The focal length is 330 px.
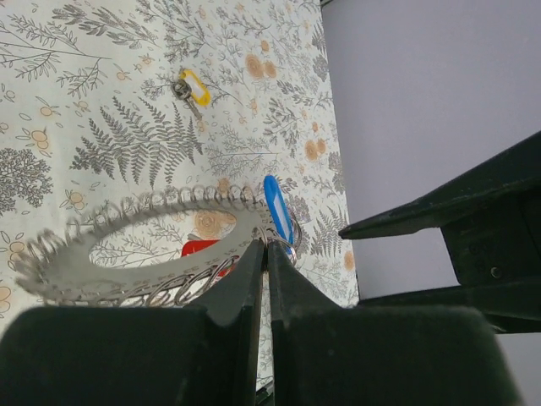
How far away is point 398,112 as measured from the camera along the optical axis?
2.259ft

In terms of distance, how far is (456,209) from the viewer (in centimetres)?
16.1

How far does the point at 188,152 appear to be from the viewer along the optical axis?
15.82 inches

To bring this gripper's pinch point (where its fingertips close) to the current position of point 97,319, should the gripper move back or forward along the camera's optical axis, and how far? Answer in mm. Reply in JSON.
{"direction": "back", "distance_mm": 115}

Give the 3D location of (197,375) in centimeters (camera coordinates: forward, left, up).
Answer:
(3.6, 0.8, -1.9)

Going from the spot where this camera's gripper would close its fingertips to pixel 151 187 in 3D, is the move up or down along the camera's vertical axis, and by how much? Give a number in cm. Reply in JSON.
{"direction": "up", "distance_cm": 4.1}

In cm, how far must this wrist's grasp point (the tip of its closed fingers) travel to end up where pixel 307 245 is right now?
43.0

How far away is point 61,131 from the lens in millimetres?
296

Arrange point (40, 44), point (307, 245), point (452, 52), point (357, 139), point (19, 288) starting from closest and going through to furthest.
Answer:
point (19, 288)
point (40, 44)
point (307, 245)
point (452, 52)
point (357, 139)

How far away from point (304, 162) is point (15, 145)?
16.67 inches

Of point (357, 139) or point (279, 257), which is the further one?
point (357, 139)

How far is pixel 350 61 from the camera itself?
0.745 metres

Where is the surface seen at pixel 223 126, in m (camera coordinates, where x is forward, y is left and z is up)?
(0.451, 0.067, 0.111)

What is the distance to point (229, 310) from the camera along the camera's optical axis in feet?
0.247

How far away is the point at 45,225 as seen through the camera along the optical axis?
278 mm

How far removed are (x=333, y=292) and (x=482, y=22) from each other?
22.08 inches

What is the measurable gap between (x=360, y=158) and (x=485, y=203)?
0.603 metres

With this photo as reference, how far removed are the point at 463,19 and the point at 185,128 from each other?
565 mm

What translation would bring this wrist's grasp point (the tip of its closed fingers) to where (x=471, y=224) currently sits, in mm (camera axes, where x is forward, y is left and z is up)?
(40, -119, 9)

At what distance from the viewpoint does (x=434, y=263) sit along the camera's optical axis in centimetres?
67.0

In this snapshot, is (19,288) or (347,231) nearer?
(347,231)

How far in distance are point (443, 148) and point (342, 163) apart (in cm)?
21.1

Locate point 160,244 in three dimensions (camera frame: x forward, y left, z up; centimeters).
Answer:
(35.9, 12.3, -4.1)

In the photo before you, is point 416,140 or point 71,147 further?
point 416,140

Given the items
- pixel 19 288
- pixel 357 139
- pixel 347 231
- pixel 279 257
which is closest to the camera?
pixel 279 257

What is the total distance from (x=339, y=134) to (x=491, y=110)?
0.994ft

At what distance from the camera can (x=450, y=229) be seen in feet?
0.661
